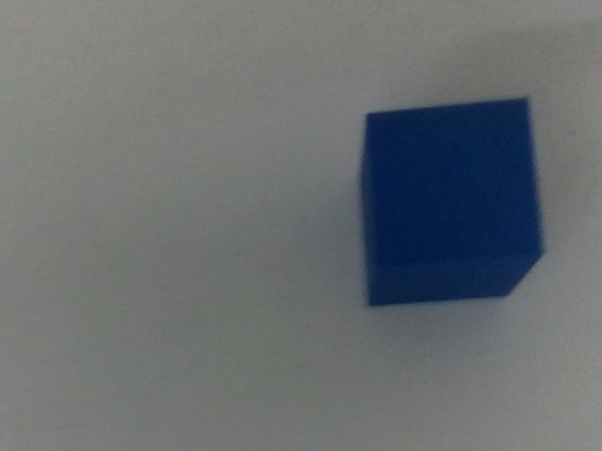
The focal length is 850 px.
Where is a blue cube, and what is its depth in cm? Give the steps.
Location: (450, 202)
Endpoints: (364, 209), (537, 195)
Size in the image = √((537 − 364)² + (209 − 195)²) = 174 px
True size ≈ 5.1 cm
Distance = focal length × true size ÷ size in the image = 850 × 5.1 ÷ 174 = 24.9 cm
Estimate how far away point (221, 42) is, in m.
0.334
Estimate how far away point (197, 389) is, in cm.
31.0
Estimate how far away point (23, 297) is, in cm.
32.1
